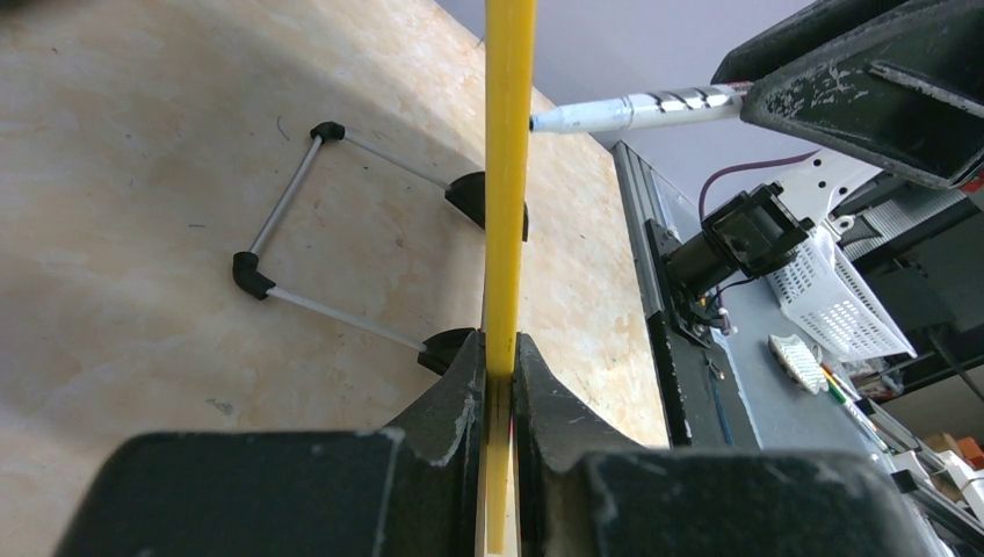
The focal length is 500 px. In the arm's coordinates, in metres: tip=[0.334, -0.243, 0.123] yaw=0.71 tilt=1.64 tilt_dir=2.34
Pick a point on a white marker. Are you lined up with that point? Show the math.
White marker: pixel (708, 103)
Where the gripper would land if lowered straight down: (349, 474)
Gap right in the picture ~ 0.019 m
Gap up in the picture ~ 0.047 m
Picture right, in the arm's axes = (cos(yaw), sin(yaw)) = (cos(0.71), sin(0.71)) = (0.758, 0.652)
Picture up, in the arm's axes = (-sin(yaw), cos(yaw)) = (-0.652, 0.758)
Move = gap right * picture right + gap up * picture up = 0.019 * (0.758, 0.652) + 0.047 * (-0.652, 0.758) = (-0.016, 0.048) m
New position = tip + move = (0.334, -0.243) + (-0.016, 0.048) = (0.318, -0.195) m
Distance to move = sqrt((-0.016)**2 + 0.048**2) = 0.051 m
Lined up (within 0.02 m)? 0.051 >= 0.02, so no
